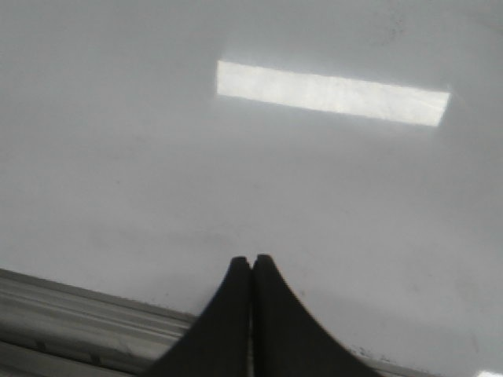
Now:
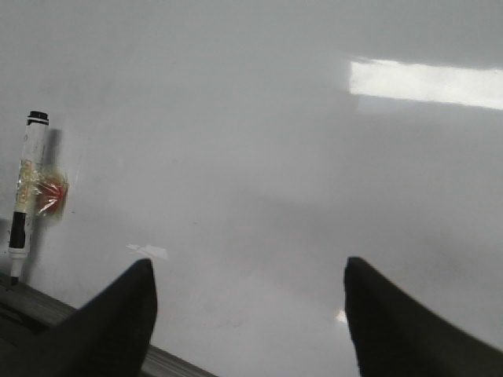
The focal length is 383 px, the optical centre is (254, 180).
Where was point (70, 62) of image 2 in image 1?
out of view
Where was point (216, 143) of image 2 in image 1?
out of view
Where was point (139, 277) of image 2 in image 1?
on the gripper
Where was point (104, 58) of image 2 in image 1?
out of view
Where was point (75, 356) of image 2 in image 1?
on the gripper
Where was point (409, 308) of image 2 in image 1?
on the gripper
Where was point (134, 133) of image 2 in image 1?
out of view
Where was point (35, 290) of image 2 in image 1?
out of view
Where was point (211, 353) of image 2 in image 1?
out of view
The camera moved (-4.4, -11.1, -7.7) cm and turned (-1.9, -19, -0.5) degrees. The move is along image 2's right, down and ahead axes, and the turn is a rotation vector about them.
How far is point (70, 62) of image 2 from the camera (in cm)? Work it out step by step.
Match in image 1: out of view, so can't triangulate
Depth: about 35.6 cm
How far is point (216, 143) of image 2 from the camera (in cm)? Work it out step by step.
Match in image 1: out of view, so can't triangulate
Depth: about 29.5 cm
